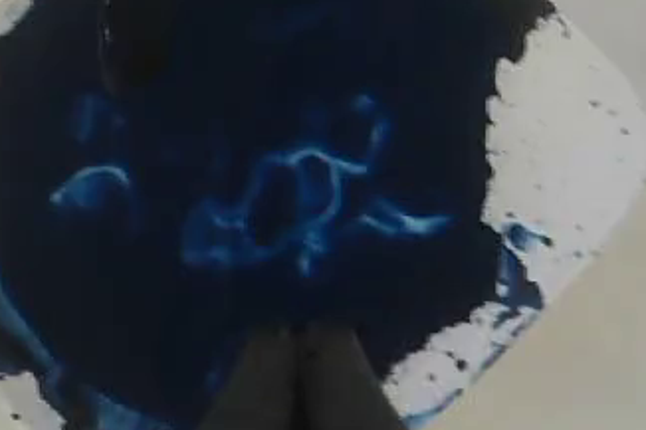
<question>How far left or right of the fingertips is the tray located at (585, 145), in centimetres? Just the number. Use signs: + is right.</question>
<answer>10.5</answer>
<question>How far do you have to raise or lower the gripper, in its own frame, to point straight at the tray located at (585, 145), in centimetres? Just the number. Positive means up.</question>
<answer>-5.2</answer>
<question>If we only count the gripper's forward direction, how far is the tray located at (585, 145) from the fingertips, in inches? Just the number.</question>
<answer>8.8</answer>
